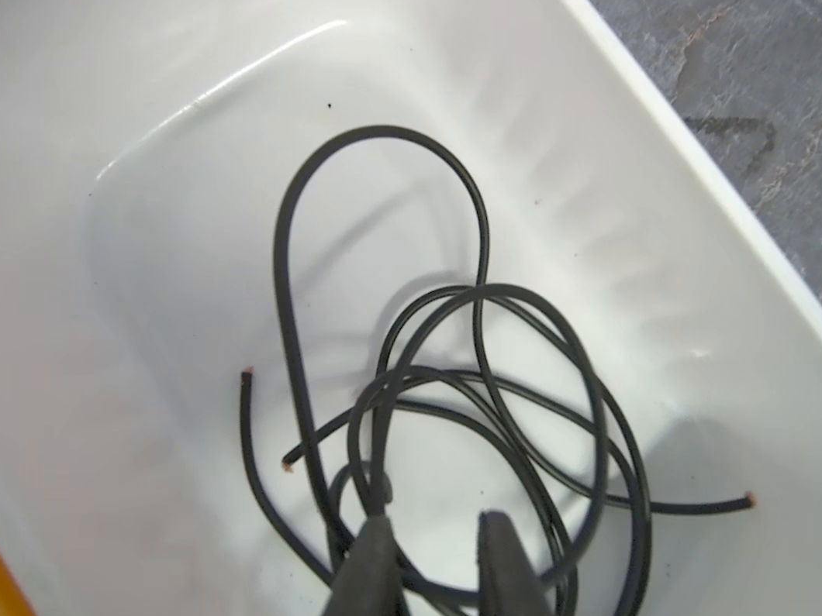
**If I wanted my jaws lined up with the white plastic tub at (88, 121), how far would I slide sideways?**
94 mm left

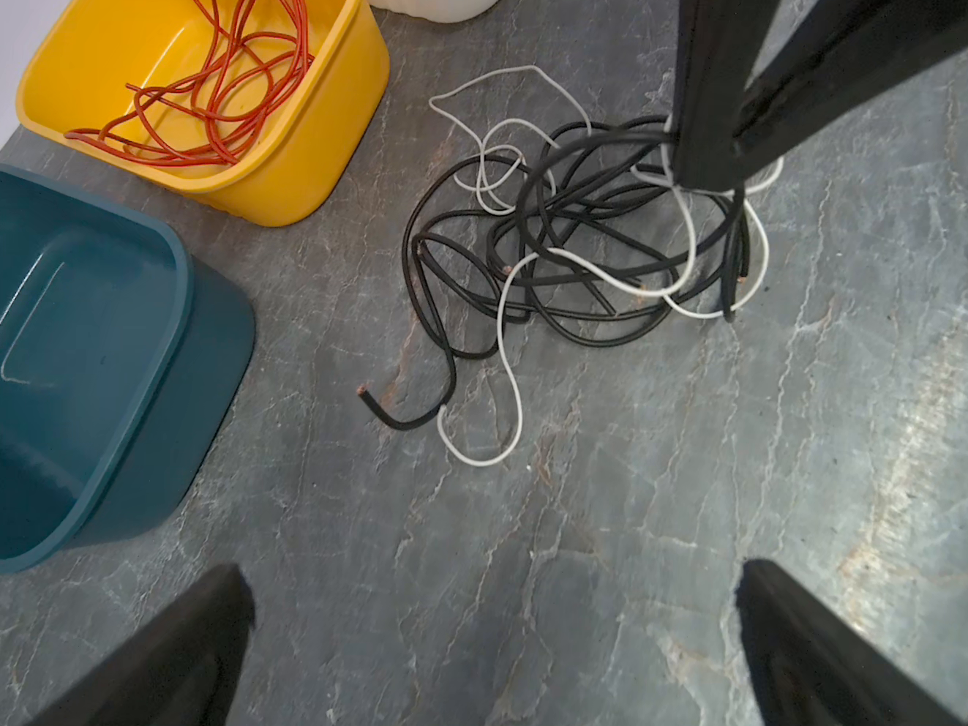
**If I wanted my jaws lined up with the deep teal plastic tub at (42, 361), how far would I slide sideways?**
296 mm left

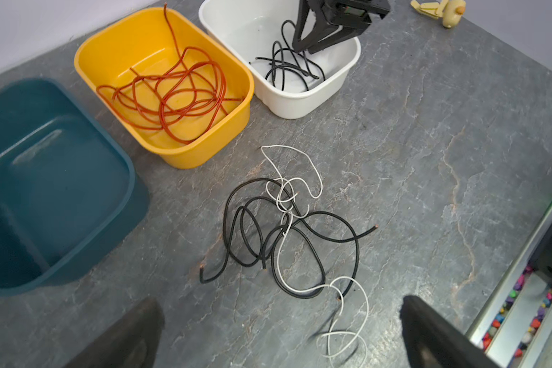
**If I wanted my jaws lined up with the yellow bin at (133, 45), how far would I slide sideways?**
222 mm left

